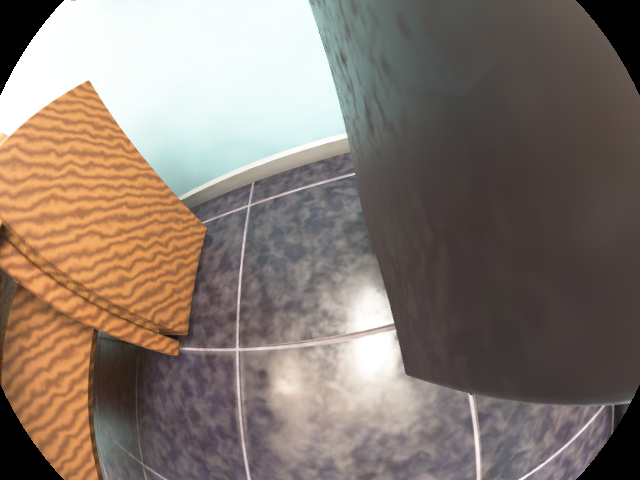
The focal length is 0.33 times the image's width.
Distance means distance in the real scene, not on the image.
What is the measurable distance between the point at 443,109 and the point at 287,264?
0.630 m

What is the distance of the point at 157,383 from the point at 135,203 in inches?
26.44

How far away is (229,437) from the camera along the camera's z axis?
1.236ft

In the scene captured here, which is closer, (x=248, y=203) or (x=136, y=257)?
(x=136, y=257)

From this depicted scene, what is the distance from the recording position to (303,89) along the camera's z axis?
2.581 ft

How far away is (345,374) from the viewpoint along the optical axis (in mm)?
438

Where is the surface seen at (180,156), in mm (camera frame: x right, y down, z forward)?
(-779, -466, 939)

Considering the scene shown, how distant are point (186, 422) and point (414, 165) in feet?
2.868

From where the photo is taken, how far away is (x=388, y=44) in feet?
0.272

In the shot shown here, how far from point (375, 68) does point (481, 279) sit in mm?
160

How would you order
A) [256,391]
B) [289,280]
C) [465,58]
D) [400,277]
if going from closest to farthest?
1. [465,58]
2. [400,277]
3. [256,391]
4. [289,280]

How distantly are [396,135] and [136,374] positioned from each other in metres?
1.165

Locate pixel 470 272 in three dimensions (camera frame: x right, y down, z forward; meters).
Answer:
(0.075, 0.016, 0.086)

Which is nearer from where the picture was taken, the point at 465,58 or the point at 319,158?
the point at 465,58

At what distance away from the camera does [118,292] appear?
0.379 m

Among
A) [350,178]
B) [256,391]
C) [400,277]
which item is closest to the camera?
[400,277]

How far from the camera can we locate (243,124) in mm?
883

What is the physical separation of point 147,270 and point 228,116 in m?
0.770

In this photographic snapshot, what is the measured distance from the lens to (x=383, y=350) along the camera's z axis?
0.448m

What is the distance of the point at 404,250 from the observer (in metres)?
0.226

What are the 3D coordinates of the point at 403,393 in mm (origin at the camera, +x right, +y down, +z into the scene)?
(193, 356, 373)

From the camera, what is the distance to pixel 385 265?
0.424m

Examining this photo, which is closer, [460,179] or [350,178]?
[460,179]
